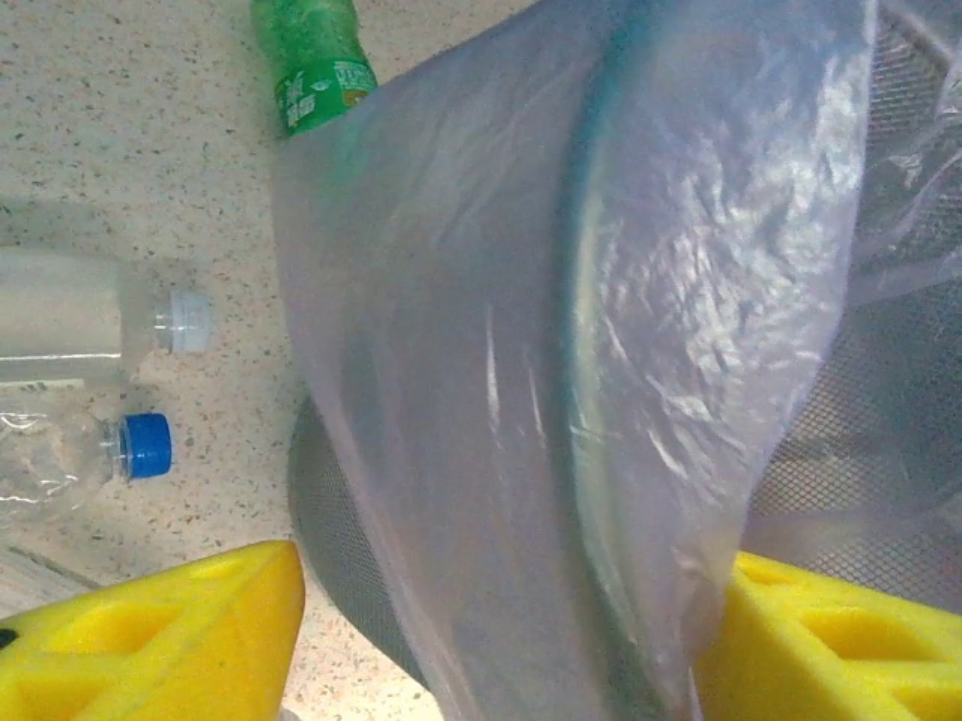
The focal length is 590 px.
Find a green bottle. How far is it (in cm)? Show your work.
Position in the image: (322, 71)
Opposite edges: (272, 67), (358, 41)
Apparent size = √((358 − 272)² + (67 − 41)²) = 90 px
Physical size ≈ 5.2 cm
Distance from the camera = focal length × physical size / apparent size = 590 × 5.2 / 90 = 34.1 cm
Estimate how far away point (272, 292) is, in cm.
34.1
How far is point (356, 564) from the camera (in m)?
0.25
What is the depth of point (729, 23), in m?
0.08
